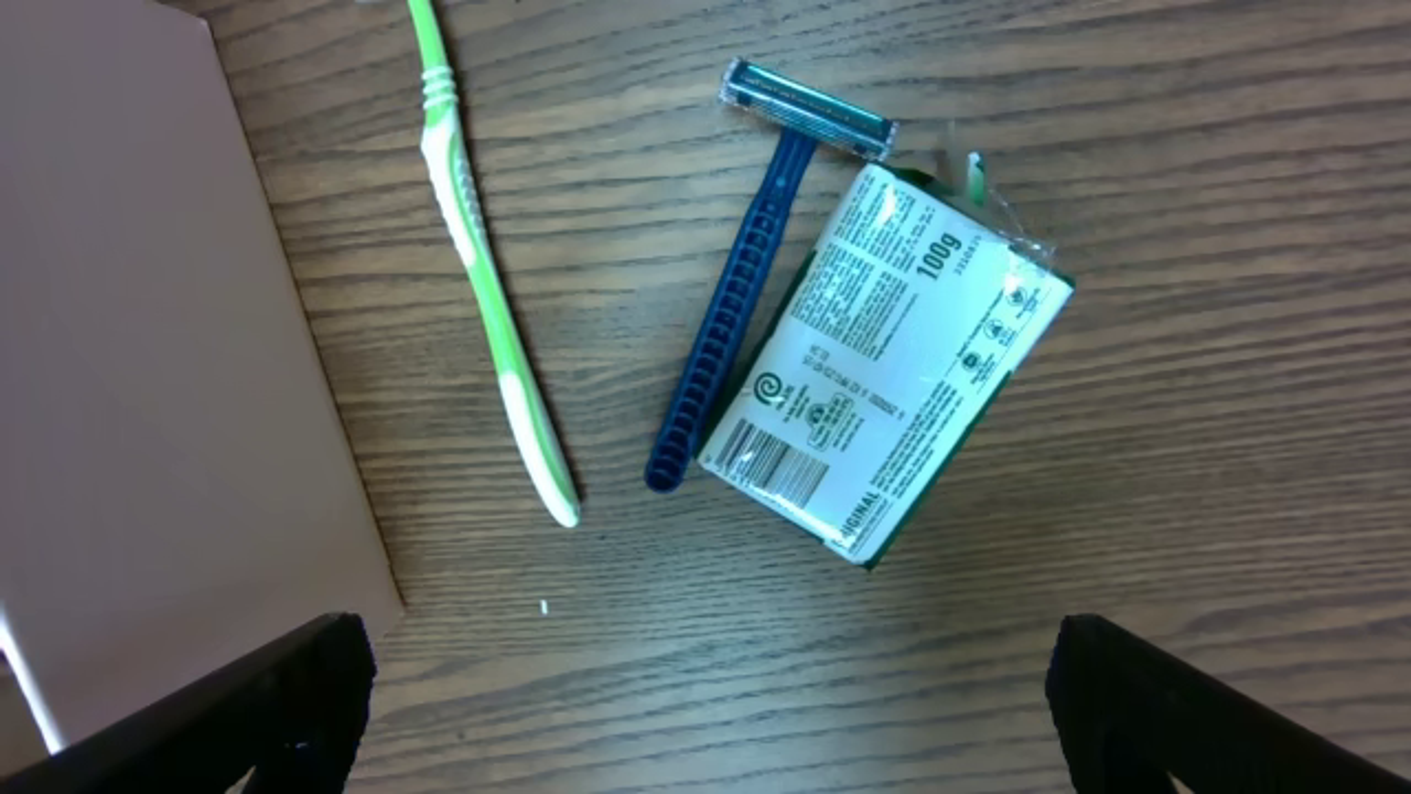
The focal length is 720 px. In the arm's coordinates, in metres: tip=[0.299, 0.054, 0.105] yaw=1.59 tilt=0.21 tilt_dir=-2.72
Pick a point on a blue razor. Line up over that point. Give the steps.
Blue razor: at (816, 117)
Going straight down, the gripper lands at: (730, 451)
Offset right in the image ≈ 0.020 m
Offset up in the image ≈ 0.081 m
Image right, in the arm's axes = (cos(yaw), sin(yaw)) = (cos(1.59), sin(1.59)) = (-0.019, 1.000)
Image up, in the arm's axes = (-sin(yaw), cos(yaw)) = (-1.000, -0.019)
Move = offset right × image right + offset up × image up = 0.020 × (-0.019, 1.000) + 0.081 × (-1.000, -0.019) = (-0.081, 0.018) m
Goal = tip + move = (0.299, 0.054) + (-0.081, 0.018) = (0.218, 0.072) m
Length of the move = √((-0.081)² + 0.018²) = 0.083 m
Lined up before moving (within 0.02 m)? 0.083 ≥ 0.02, so no
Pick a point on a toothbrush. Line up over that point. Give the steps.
Toothbrush: at (444, 140)
Going straight down, the gripper lands at: (730, 451)
Offset right in the image ≈ -0.078 m
Offset up in the image ≈ 0.077 m
Image right, in the arm's axes = (cos(yaw), sin(yaw)) = (cos(1.59), sin(1.59)) = (-0.019, 1.000)
Image up, in the arm's axes = (-sin(yaw), cos(yaw)) = (-1.000, -0.019)
Move = offset right × image right + offset up × image up = -0.078 × (-0.019, 1.000) + 0.077 × (-1.000, -0.019) = (-0.076, -0.079) m
Goal = tip + move = (0.299, 0.054) + (-0.076, -0.079) = (0.223, -0.025) m
Length of the move = √((-0.076)² + (-0.079)²) = 0.110 m
Lined up before moving (within 0.02 m)? 0.110 ≥ 0.02, so no
